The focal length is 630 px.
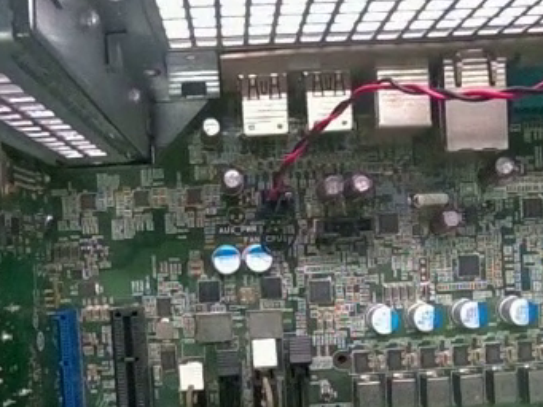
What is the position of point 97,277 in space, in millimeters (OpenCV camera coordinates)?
(-52, 22, 187)

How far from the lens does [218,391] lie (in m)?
0.183

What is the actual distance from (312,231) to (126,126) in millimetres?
65

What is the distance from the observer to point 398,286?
192 mm

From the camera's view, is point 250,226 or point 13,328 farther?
point 250,226

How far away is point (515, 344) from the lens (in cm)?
19.2

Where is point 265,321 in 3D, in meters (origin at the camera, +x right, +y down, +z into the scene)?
(-0.002, 0.035, 0.185)

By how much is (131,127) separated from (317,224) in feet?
0.205

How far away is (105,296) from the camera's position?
0.613 ft

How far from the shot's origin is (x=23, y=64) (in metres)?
0.093

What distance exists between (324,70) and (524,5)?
0.174 ft

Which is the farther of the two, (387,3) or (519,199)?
(519,199)

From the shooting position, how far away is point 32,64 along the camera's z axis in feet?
0.310

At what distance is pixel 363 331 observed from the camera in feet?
0.624

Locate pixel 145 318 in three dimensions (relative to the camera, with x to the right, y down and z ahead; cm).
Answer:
(-3.7, 3.4, 18.4)

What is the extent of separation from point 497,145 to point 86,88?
0.105 m

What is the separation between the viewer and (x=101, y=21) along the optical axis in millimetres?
130

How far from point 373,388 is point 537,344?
5.4 cm

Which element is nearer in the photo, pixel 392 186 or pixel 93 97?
pixel 93 97

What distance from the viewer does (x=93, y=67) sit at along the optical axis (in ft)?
0.400

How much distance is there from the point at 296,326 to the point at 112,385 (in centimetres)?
5.9
